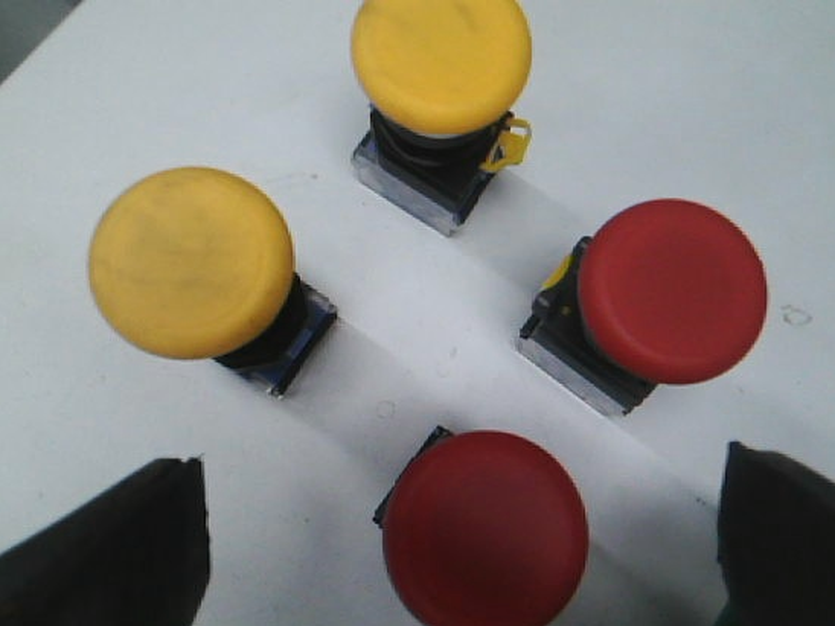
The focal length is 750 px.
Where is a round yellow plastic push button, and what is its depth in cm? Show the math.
Pixel: (192, 265)
Endpoints: (90, 262), (293, 262)
Size in pixels = 293 - 90 = 203 px
Real size ≈ 3.7 cm
Distance from the camera = focal length * real size / size in pixels = 750 * 3.7 / 203 = 13.7 cm
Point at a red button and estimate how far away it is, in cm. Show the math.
Pixel: (483, 521)
Endpoints: (385, 558), (584, 518)
Size in pixels = sqrt((584 - 385)^2 + (558 - 518)^2) = 203 px
Real size ≈ 3.8 cm
Distance from the camera = focal length * real size / size in pixels = 750 * 3.8 / 203 = 14.0 cm
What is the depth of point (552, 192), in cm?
23.0
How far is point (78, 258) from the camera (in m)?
0.215
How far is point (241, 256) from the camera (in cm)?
14.3
